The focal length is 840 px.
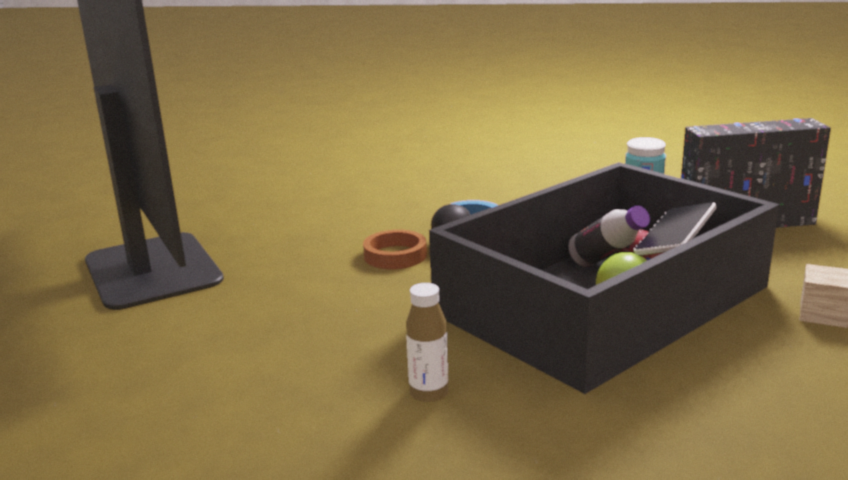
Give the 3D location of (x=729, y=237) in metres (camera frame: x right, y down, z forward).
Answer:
(0.377, -0.003, 1.038)

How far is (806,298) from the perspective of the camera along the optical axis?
3.426 feet

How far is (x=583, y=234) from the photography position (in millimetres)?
1188

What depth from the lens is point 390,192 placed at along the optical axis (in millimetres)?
1553

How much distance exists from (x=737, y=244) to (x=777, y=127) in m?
0.323

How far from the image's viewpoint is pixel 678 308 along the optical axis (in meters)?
1.007

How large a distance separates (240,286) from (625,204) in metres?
0.588

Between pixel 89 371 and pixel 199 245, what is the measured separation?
35.6cm

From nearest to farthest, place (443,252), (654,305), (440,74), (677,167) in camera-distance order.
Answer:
(654,305) < (443,252) < (677,167) < (440,74)

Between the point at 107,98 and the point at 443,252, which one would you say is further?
the point at 107,98

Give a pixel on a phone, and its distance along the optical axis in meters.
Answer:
[675, 228], 1.092 meters

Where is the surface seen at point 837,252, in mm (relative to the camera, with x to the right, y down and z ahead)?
(609, 18, 1239)

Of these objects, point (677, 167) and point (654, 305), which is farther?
point (677, 167)

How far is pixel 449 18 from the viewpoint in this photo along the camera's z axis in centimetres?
345.7

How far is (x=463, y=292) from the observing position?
1046 millimetres

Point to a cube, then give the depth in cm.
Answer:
[825, 296], 103.4 cm

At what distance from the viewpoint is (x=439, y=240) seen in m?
1.055

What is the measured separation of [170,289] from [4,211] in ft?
1.815

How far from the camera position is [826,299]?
103.5cm
